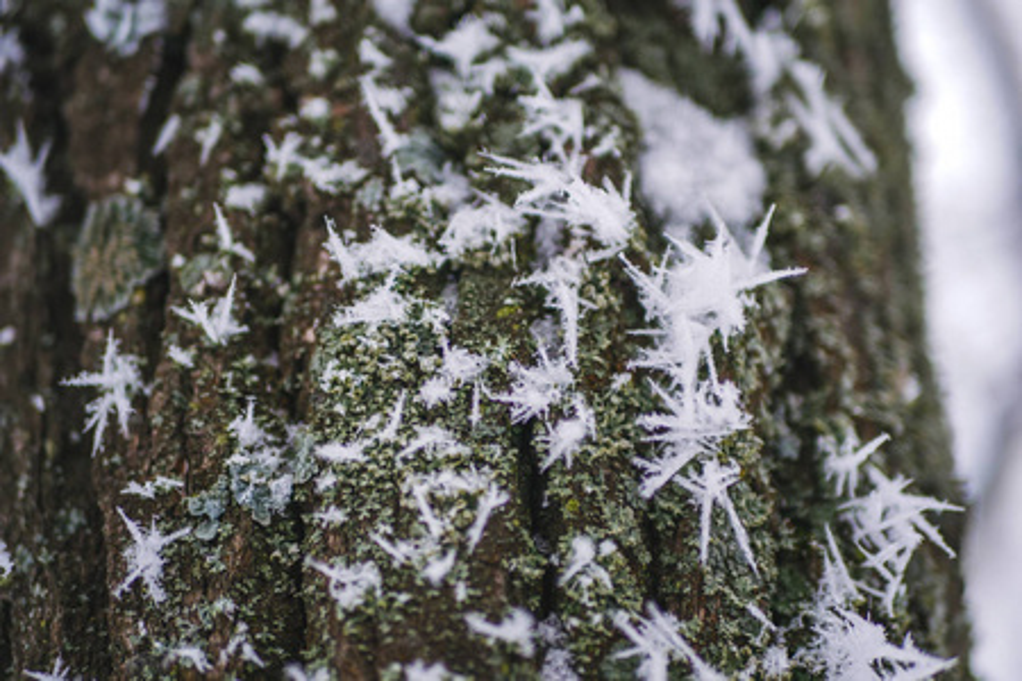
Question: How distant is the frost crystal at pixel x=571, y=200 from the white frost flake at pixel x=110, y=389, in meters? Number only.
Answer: 0.08

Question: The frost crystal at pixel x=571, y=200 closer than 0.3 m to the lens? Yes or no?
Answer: Yes

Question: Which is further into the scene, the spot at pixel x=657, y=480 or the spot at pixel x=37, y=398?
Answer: spot at pixel x=37, y=398

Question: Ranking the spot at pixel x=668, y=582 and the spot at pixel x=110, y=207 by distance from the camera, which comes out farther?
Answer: spot at pixel x=110, y=207

